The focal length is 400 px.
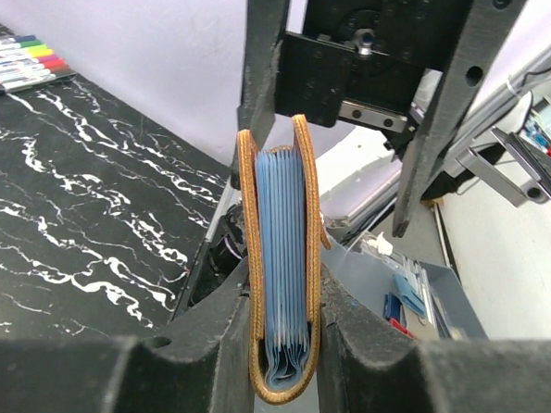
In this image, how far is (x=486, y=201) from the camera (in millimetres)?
3209

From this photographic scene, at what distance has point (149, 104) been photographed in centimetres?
79.5

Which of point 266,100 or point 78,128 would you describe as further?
point 78,128

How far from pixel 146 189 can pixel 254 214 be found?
600 millimetres

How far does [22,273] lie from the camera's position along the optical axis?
18.66 inches

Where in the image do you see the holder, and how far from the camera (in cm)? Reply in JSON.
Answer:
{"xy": [281, 258], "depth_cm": 10.5}

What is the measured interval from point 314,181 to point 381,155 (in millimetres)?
471

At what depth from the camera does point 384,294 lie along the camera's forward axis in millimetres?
875

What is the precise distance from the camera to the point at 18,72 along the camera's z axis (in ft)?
2.140

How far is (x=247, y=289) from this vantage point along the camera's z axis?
0.360 ft

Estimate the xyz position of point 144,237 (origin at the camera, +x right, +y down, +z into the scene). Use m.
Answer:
(-0.195, 0.047, 0.608)

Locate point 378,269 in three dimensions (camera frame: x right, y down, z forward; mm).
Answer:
(240, 148, 921)

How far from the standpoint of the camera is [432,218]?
3.557 meters

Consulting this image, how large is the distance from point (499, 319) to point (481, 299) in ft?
0.728

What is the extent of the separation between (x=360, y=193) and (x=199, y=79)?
40.5cm

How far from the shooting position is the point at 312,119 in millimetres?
241

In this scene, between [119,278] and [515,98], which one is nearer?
[119,278]
